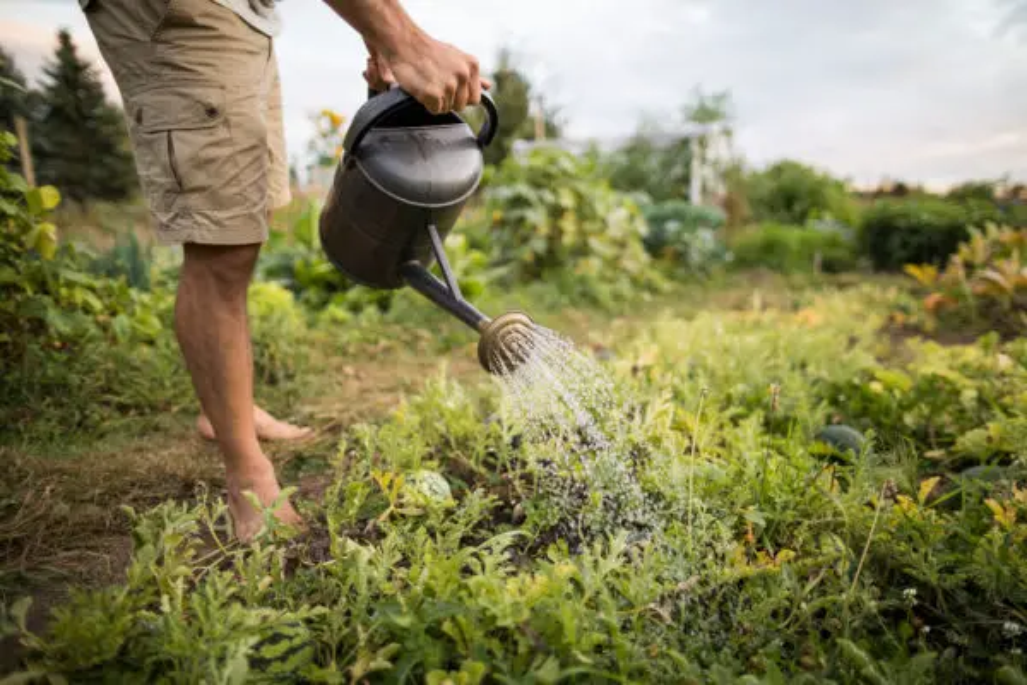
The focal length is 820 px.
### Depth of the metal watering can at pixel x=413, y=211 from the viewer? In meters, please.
About 1.244 meters

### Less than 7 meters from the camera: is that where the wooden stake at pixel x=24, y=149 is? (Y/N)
Y

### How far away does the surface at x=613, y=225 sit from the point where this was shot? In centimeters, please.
About 379.6 centimeters

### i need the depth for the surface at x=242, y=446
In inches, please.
About 50.5 inches

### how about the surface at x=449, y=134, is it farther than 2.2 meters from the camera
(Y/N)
N

